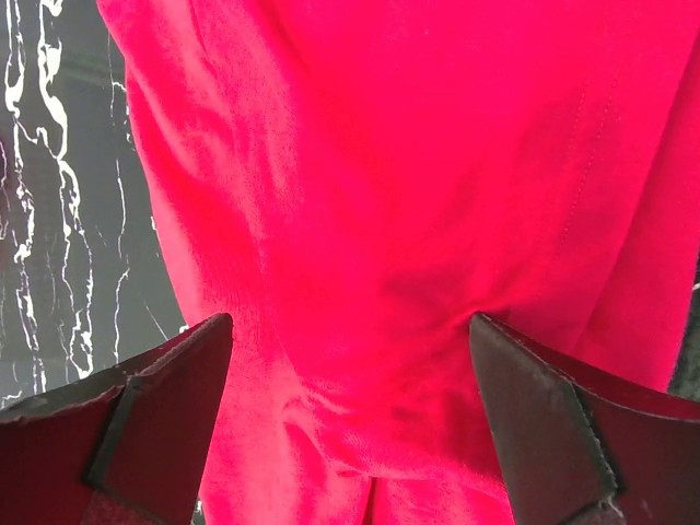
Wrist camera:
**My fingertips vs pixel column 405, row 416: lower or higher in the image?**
higher

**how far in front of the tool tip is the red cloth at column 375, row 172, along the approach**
37 mm

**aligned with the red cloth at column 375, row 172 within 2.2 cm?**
no

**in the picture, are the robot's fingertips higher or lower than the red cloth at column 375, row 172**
lower

